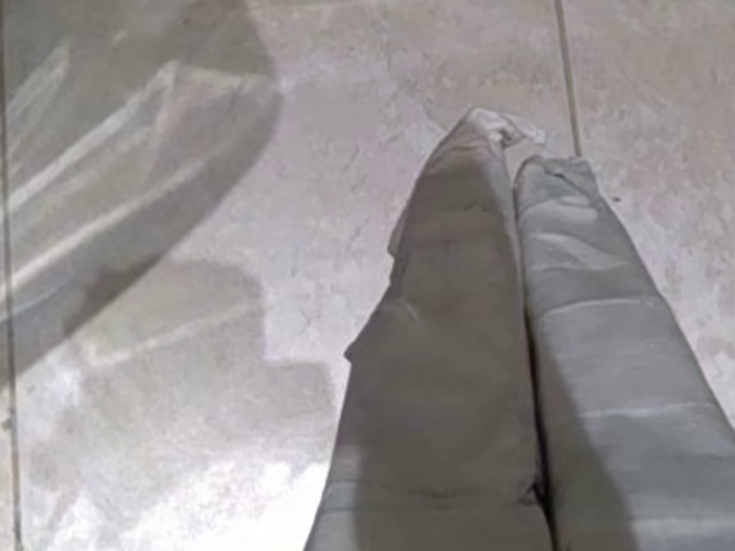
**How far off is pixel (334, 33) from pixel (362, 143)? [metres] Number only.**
0.069

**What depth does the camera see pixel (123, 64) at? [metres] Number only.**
0.661

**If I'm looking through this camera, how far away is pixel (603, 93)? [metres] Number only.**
0.657

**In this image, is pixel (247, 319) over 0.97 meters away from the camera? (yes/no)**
No

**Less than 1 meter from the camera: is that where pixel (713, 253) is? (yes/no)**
Yes

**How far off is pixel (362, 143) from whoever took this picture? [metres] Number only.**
0.653

